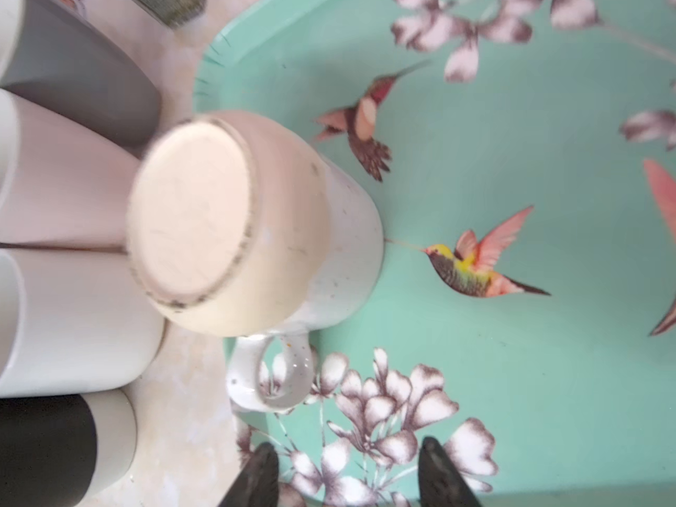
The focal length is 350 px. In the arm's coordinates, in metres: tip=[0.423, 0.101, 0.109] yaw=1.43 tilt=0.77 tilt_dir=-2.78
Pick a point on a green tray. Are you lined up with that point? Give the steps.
Green tray: at (619, 395)
Going straight down, the gripper lands at: (420, 397)
Gap right in the image ~ 0.083 m
Gap up in the image ~ 0.006 m
Image right, in the arm's axes = (cos(yaw), sin(yaw)) = (cos(1.43), sin(1.43)) = (0.140, 0.990)
Image up, in the arm's axes = (-sin(yaw), cos(yaw)) = (-0.990, 0.140)
Move = gap right * image right + gap up * image up = 0.083 * (0.140, 0.990) + 0.006 * (-0.990, 0.140) = (0.006, 0.083) m
Goal = tip + move = (0.423, 0.101) + (0.006, 0.083) = (0.429, 0.184) m
Length of the move = sqrt(0.006**2 + 0.083**2) = 0.083 m
Lined up (within 0.02 m)? 0.083 >= 0.02, so no
